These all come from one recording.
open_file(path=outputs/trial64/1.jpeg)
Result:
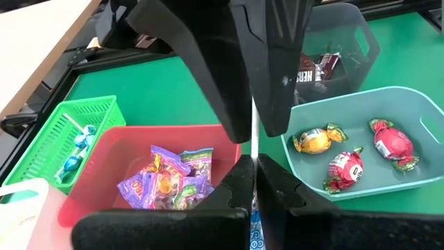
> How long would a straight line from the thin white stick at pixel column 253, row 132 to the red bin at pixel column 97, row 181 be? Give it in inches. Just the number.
9.9
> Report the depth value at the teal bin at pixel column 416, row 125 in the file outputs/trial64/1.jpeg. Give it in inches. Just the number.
9.6
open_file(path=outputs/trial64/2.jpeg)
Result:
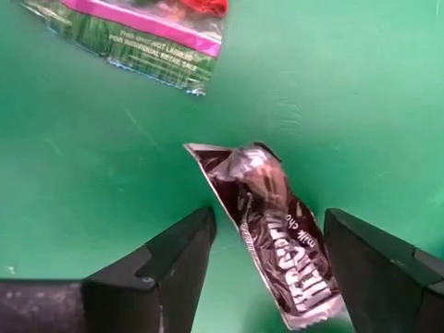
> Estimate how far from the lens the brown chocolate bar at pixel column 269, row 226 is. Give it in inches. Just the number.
4.0
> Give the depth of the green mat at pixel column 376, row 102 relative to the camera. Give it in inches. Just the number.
4.2
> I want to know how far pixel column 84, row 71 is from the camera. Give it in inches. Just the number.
3.7
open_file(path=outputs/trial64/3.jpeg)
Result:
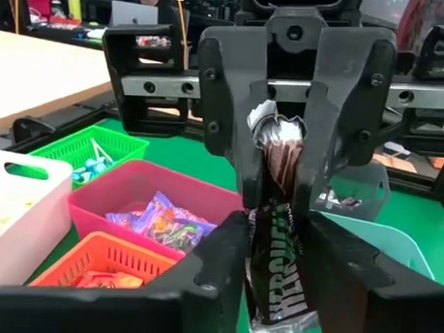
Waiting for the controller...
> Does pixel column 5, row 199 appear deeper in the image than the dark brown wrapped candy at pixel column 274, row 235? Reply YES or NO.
YES.
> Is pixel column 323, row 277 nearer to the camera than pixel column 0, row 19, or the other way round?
pixel column 323, row 277
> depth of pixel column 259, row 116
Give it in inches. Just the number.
4.2
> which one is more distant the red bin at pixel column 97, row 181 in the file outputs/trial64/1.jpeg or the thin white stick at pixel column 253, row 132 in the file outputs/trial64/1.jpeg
red bin
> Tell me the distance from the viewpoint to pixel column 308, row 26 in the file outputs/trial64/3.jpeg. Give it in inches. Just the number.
5.6
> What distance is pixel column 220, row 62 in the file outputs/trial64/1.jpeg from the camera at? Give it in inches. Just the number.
4.1
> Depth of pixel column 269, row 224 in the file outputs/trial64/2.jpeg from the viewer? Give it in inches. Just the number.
3.9
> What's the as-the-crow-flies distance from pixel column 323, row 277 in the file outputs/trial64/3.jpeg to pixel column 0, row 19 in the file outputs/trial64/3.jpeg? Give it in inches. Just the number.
98.9
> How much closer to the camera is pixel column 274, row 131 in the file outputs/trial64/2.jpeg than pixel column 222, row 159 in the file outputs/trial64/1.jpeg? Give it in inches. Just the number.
7.8
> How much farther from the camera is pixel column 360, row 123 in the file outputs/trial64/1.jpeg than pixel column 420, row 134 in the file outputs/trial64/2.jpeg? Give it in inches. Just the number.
6.7
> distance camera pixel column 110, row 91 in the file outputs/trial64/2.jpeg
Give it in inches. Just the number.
3.8
